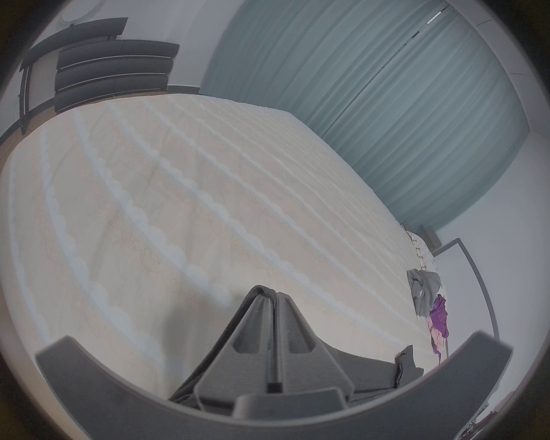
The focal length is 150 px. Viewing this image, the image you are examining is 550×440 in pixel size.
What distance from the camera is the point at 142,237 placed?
0.374ft

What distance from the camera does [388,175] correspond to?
117.9 centimetres

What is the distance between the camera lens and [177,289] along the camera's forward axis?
11.1 centimetres

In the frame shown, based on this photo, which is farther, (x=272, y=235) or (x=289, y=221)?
(x=289, y=221)

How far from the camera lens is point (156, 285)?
102 mm

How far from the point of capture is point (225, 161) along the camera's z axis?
24.3cm

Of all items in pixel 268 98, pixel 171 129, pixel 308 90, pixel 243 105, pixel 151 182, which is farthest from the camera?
pixel 268 98

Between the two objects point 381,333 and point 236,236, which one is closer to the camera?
point 236,236

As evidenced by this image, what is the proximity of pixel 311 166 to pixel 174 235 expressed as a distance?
0.446 metres

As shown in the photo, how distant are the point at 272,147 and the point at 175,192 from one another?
0.994 ft

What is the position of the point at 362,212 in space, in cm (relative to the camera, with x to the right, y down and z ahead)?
(32.9, -2.9, 50.8)

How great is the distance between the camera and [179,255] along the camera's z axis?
0.420 ft

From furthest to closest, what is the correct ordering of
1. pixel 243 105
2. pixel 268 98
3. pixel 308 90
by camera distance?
pixel 268 98, pixel 308 90, pixel 243 105

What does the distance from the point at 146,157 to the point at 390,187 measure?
172.8 cm

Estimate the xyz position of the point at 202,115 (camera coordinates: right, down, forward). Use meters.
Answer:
(-0.178, -0.258, 0.296)

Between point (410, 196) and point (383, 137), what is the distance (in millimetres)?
663

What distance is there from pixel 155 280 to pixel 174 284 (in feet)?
0.058

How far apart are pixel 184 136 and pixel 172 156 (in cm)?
6.9

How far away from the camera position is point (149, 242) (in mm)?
116

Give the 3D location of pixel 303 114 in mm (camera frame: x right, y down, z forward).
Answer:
(272, -990, 1198)

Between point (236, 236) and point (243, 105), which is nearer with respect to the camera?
point (236, 236)

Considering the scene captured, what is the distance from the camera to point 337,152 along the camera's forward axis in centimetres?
127.4

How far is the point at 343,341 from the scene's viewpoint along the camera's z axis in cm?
16.6
